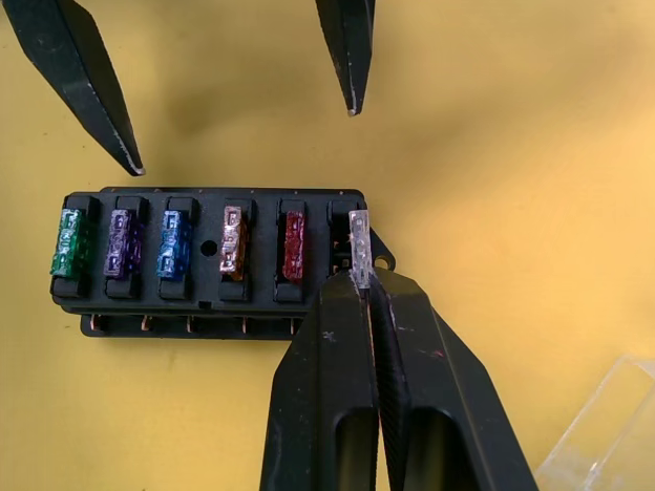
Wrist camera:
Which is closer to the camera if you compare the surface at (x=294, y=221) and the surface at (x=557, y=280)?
the surface at (x=294, y=221)
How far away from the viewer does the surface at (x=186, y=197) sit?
0.121 meters
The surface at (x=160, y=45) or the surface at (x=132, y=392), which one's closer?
the surface at (x=132, y=392)
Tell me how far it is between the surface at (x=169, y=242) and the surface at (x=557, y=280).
0.132 meters
